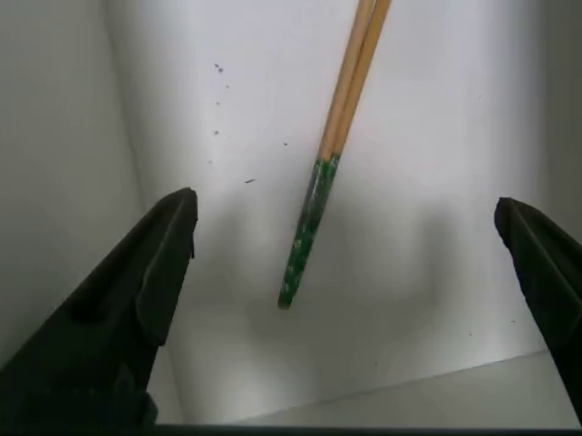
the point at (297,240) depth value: 20.4 cm.
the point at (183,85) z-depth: 19.4 cm.
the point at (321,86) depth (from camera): 20.0 cm.
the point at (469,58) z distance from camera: 20.6 cm.
